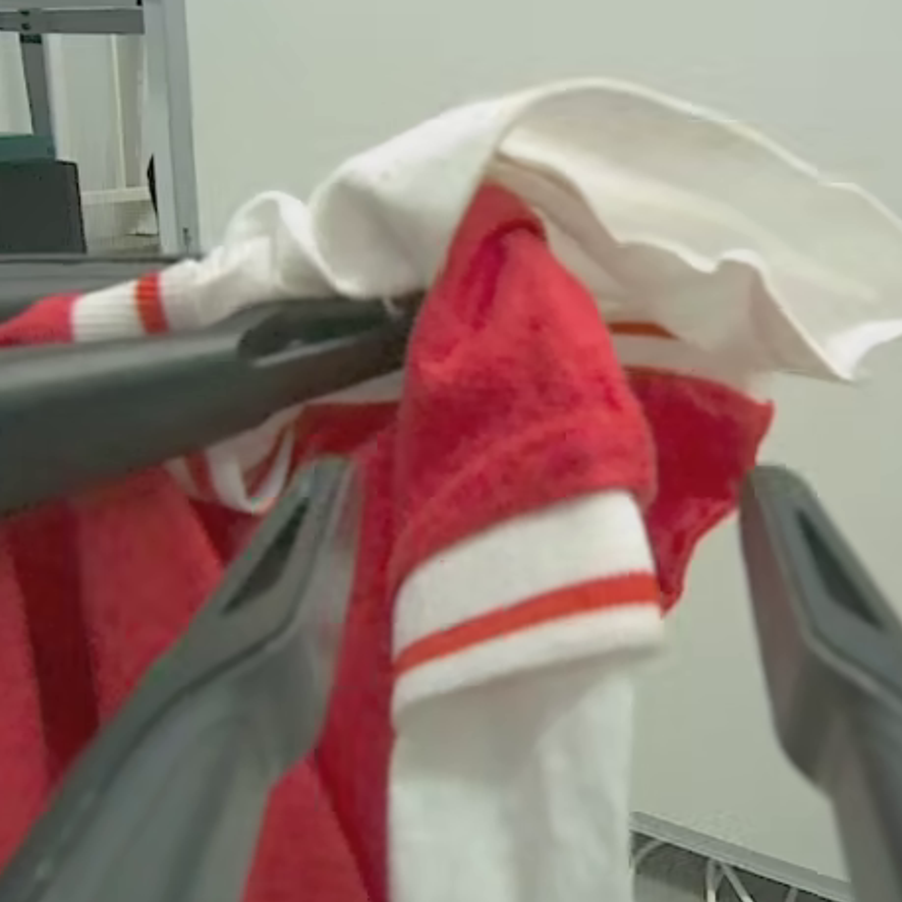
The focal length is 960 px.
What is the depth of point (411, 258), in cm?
11.4
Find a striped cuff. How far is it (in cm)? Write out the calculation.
Pixel: (535, 600)
Opposite edges: (495, 527), (532, 668)
Span in the image = sqrt((532 - 495)**2 + (668 - 527)**2) = 146 px
Actual span ~ 1.4 cm
Distance = focal length * actual span / span in the image = 960 * 1.4 / 146 = 9.2 cm
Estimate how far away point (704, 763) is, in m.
0.74
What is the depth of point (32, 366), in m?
0.11
